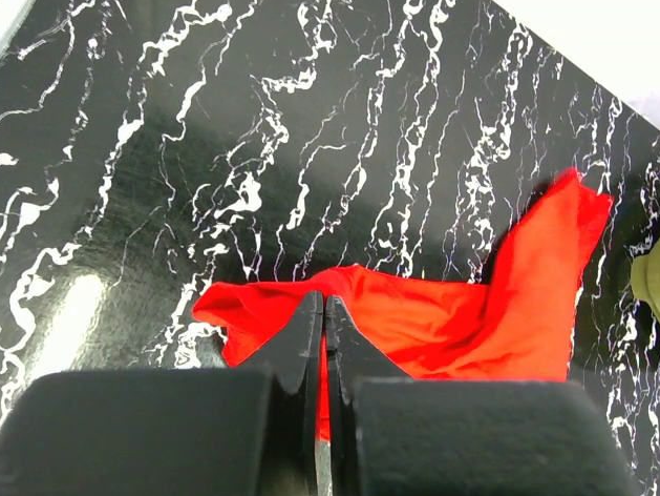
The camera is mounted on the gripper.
1. Need to know the nearer one: the surface at x=92, y=287 or the surface at x=539, y=304. Answer in a sentence.
Of the surface at x=92, y=287 and the surface at x=539, y=304, nearest the camera position is the surface at x=92, y=287.
2. Find the real distance, not the image one, between the surface at x=539, y=304 and the surface at x=92, y=287. Answer in a sentence.
The actual distance between the surface at x=539, y=304 and the surface at x=92, y=287 is close to 0.482m.
3. what depth is the surface at x=245, y=173 at
Answer in a sentence.
From the viewpoint of this photo, the surface at x=245, y=173 is 0.415m away.
4. How far off is the surface at x=613, y=346 from the surface at x=200, y=158? Answer in a sentence.
A straight line from the surface at x=200, y=158 to the surface at x=613, y=346 would be 0.627m long.
5. Measure the surface at x=245, y=173 to the surface at x=547, y=274, straight line. Answer in a sentence.
The estimated distance from the surface at x=547, y=274 to the surface at x=245, y=173 is 0.385m.
6. What distance separates the surface at x=200, y=158 from the camera? Answer in a sentence.
From where the picture was taken, the surface at x=200, y=158 is about 0.400m away.
7. Depth reading at the surface at x=170, y=475? Answer in a sentence.
Along the camera's viewing axis, the surface at x=170, y=475 is 0.029m out.
